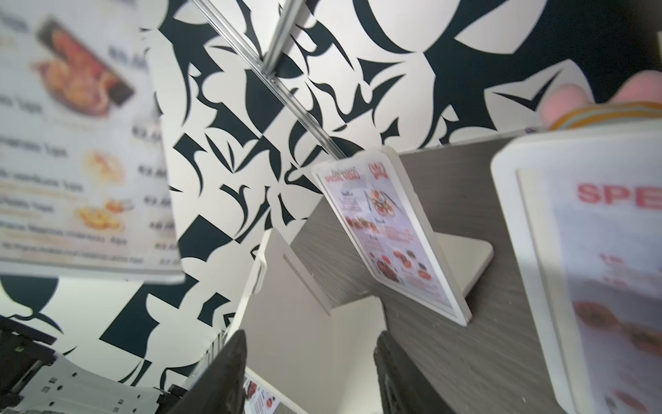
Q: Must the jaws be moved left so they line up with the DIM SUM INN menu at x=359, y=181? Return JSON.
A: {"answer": false}
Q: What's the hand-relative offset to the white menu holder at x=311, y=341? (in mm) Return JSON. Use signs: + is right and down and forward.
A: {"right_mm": -12, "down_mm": 205, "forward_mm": 145}
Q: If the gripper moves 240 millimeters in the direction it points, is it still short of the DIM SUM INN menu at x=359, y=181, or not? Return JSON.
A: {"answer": false}
